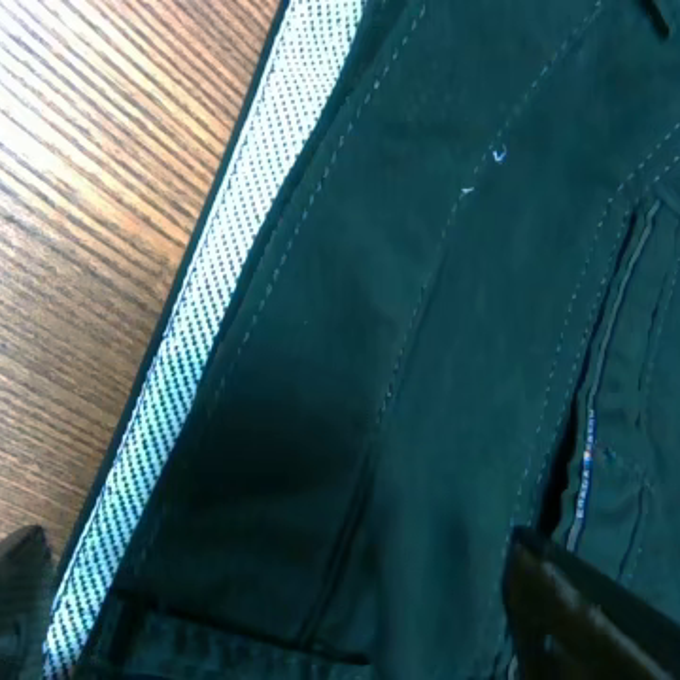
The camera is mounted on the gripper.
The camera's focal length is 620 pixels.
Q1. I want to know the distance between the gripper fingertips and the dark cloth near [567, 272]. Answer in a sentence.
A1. The straight-line distance between the gripper tips and the dark cloth near [567, 272] is 0.126 m.

